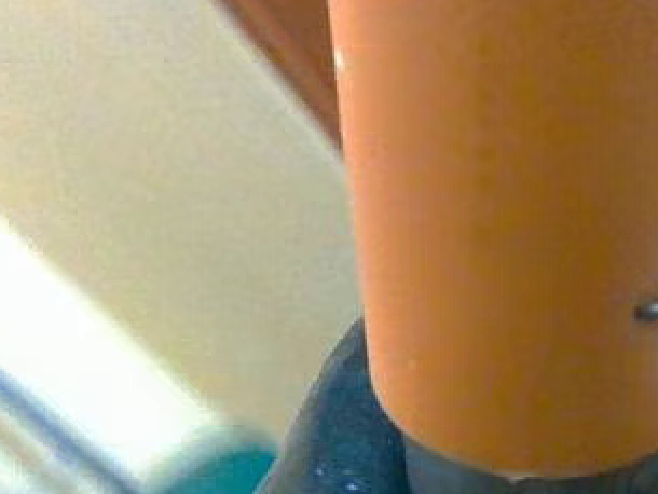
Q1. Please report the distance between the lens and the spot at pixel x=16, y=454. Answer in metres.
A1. Around 1.070 metres

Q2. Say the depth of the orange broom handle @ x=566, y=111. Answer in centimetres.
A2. Around 5.2 centimetres

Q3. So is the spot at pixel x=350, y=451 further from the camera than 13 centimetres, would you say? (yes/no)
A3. No

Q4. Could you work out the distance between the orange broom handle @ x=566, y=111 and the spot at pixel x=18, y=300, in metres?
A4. Around 1.107 metres

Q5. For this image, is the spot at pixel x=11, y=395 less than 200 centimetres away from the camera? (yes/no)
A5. Yes

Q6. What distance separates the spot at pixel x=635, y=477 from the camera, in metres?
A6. Around 0.060 metres

